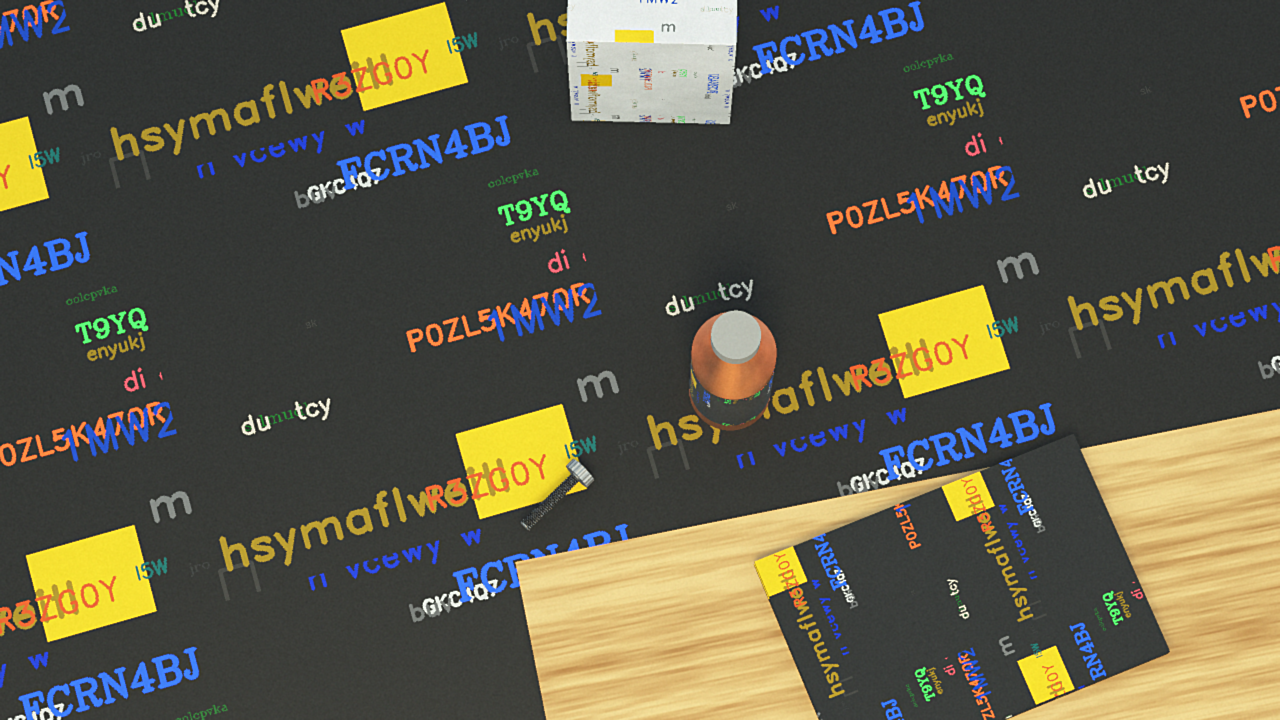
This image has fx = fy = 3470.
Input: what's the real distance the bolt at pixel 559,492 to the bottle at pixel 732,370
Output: approximately 0.16 m
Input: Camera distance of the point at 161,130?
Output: approximately 2.27 m
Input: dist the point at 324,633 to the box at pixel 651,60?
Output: approximately 0.42 m
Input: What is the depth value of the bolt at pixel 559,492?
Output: approximately 2.20 m
